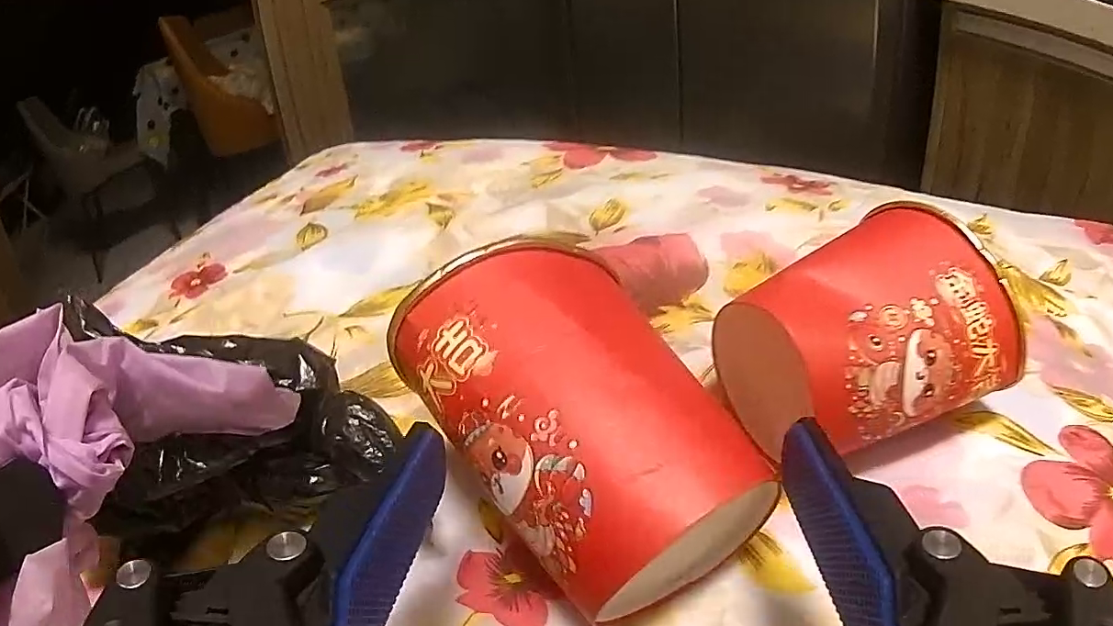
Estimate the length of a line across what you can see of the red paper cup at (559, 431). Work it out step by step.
Physical size ≈ 5.3 cm
Edge pixels: (486, 491), (666, 345)
Size in pixels = √((666 − 486)² + (491 − 345)²) = 232 px
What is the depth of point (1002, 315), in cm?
14.5
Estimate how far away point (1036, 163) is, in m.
0.580
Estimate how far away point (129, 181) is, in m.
1.613
